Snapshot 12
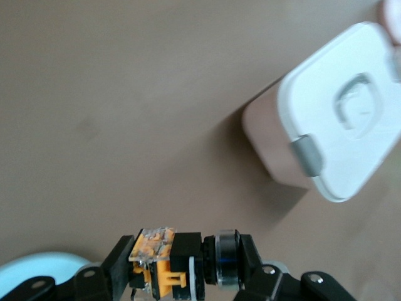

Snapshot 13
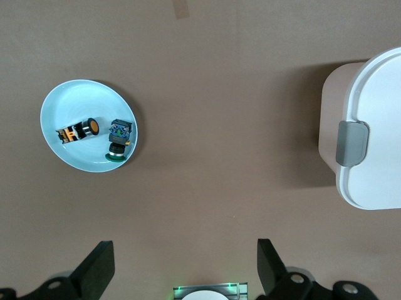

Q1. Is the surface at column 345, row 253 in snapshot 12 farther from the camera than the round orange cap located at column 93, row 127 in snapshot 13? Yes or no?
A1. yes

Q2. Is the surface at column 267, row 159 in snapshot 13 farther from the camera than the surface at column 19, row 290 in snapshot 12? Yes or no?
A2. yes

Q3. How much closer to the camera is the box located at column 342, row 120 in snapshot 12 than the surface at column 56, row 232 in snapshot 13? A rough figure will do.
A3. 175 mm

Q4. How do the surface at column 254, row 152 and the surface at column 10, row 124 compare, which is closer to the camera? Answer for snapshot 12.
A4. the surface at column 10, row 124

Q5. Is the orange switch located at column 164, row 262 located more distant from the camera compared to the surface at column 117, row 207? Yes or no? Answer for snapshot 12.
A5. no

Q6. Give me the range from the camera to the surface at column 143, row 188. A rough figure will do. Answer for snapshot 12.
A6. 408 mm

